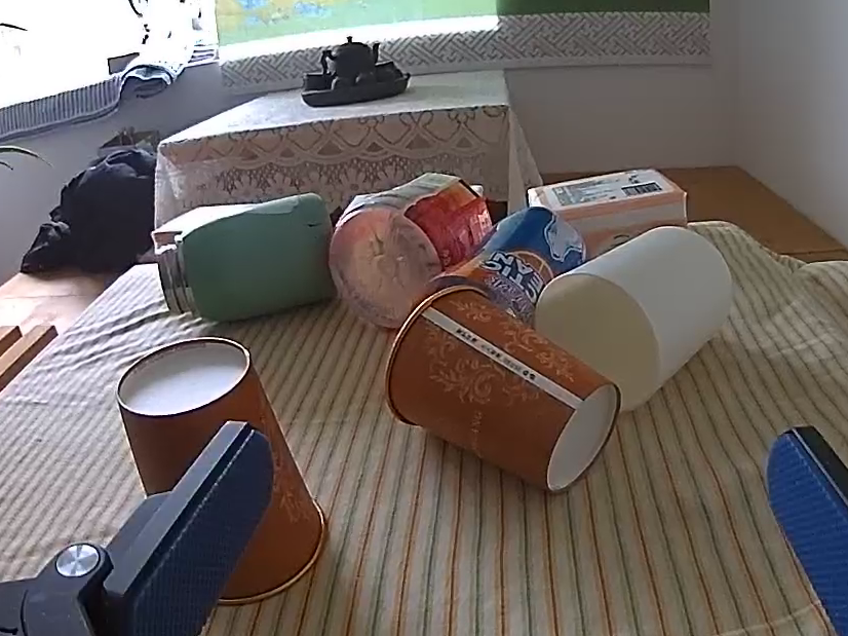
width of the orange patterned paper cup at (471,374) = 2in
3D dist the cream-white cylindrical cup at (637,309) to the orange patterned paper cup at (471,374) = 3in
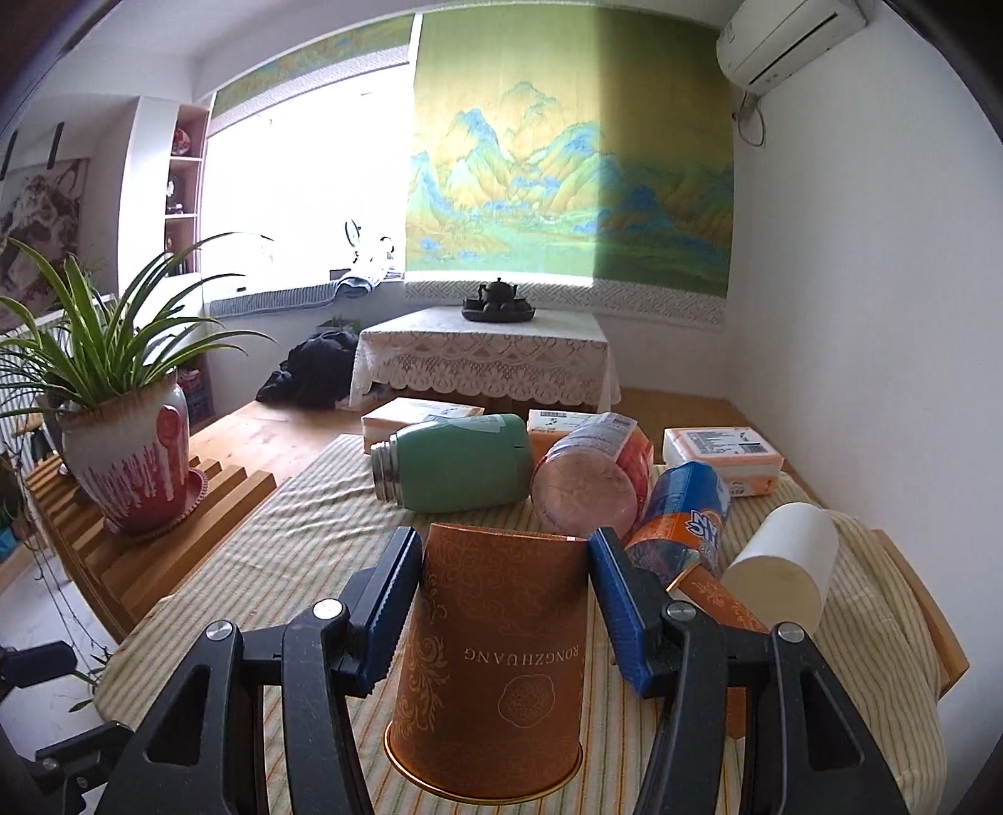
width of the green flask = 3in
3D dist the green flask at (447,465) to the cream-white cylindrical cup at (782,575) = 9in
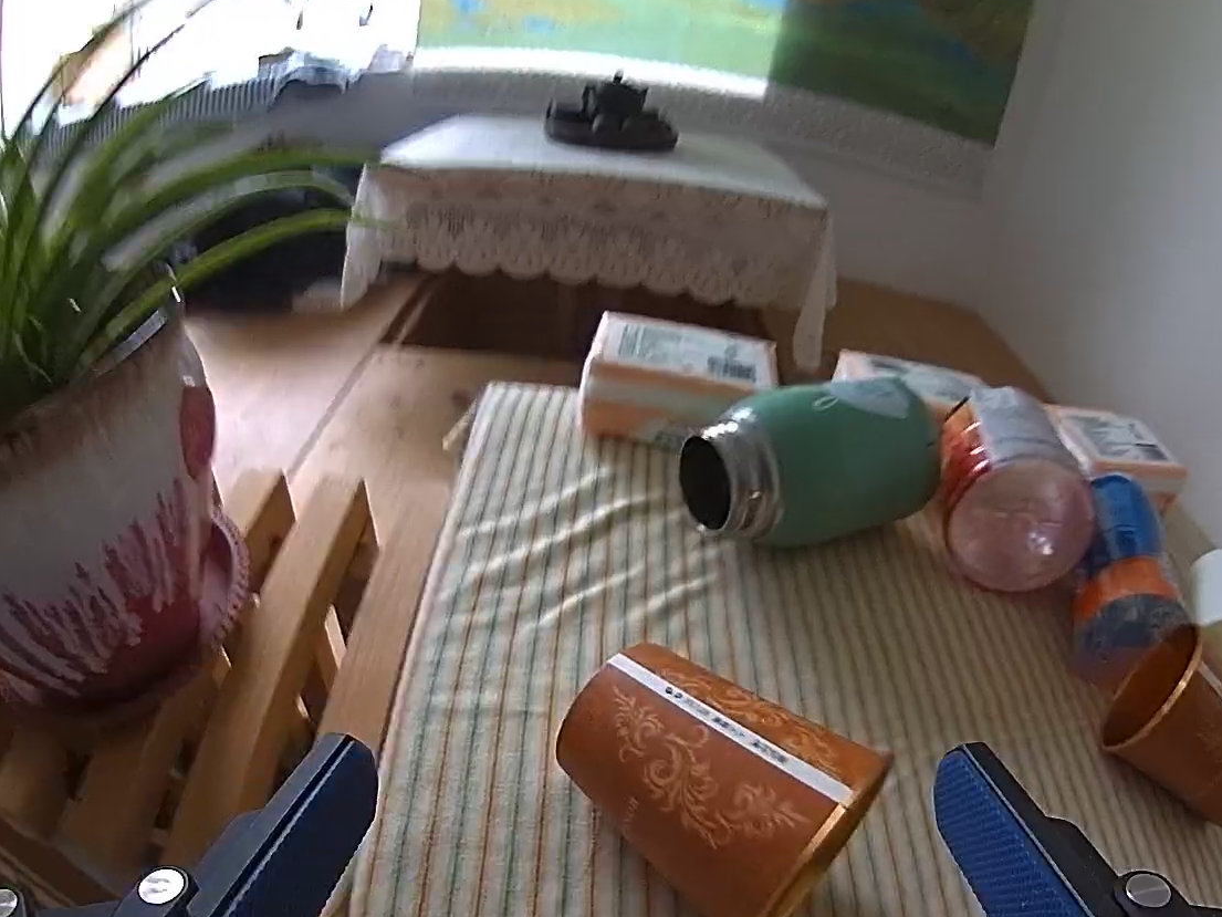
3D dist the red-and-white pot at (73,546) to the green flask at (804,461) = 11in
